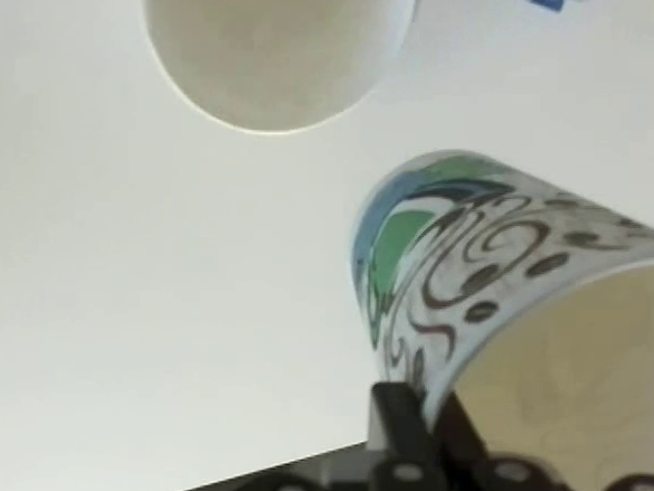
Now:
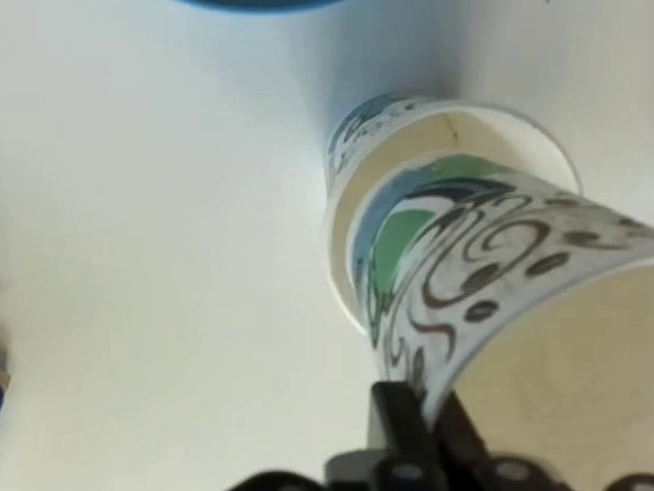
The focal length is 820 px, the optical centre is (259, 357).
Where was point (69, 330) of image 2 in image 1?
out of view
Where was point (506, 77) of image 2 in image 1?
out of view
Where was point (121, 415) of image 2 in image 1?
out of view
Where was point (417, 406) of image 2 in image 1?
on the gripper
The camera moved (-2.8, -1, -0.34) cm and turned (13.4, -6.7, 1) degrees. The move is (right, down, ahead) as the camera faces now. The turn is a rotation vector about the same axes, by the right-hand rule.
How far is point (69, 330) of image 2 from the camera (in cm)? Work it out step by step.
In image 1: out of view, so can't triangulate
Depth: about 40.3 cm
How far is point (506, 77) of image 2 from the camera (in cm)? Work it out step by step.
In image 1: out of view, so can't triangulate
Depth: about 36.0 cm
